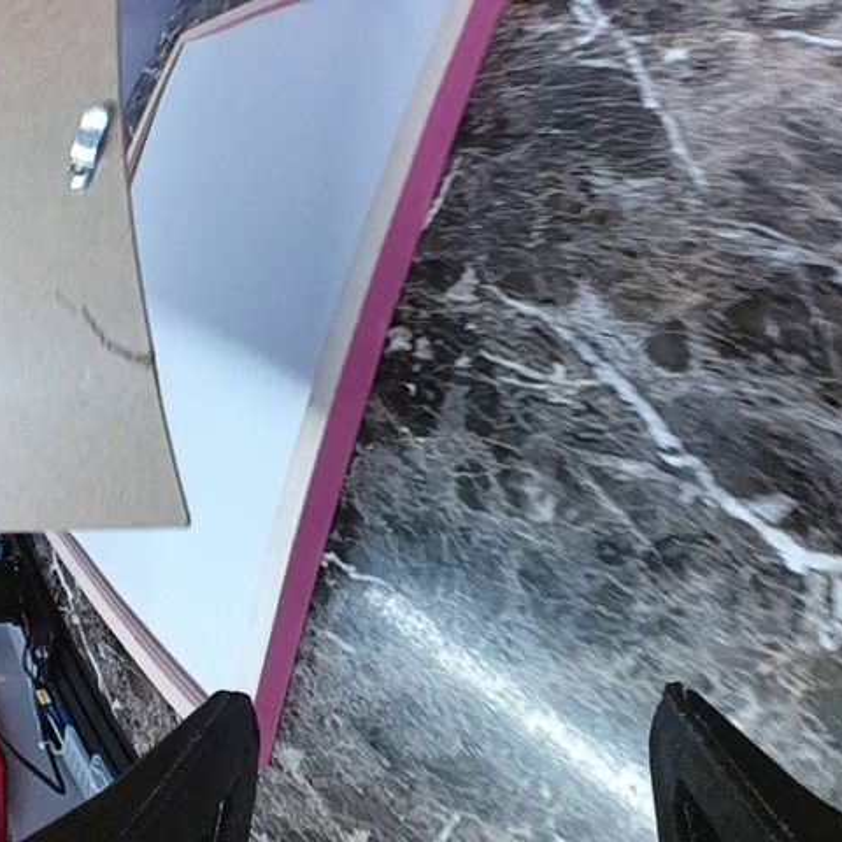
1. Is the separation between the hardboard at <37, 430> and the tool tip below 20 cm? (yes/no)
yes
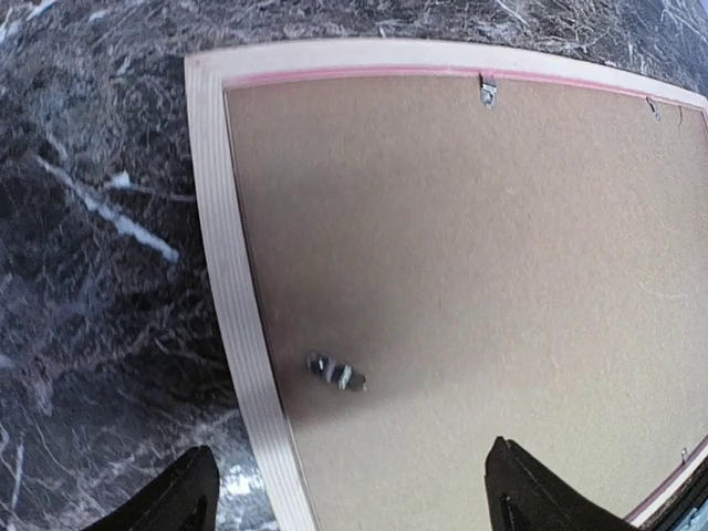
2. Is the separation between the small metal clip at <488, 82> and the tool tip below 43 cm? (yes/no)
yes
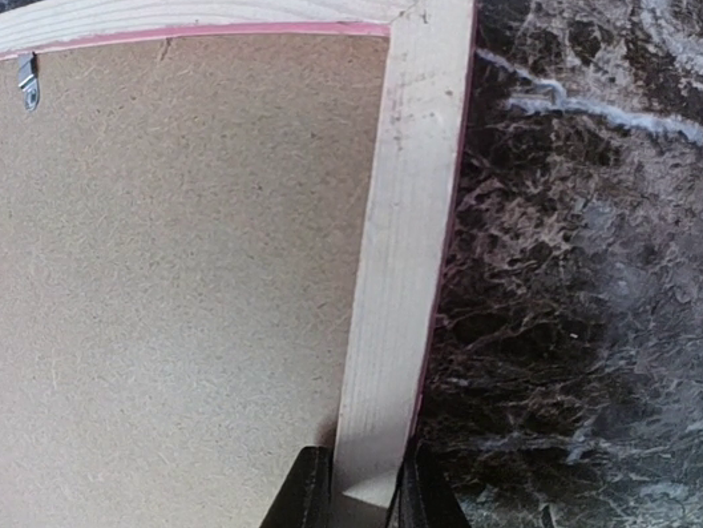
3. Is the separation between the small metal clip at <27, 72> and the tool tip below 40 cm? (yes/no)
yes
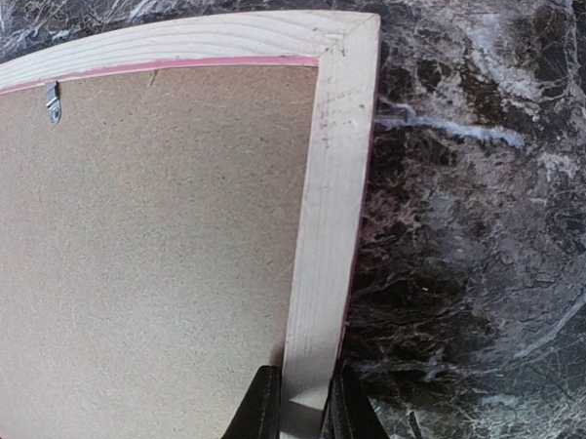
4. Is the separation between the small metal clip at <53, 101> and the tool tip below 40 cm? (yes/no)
yes
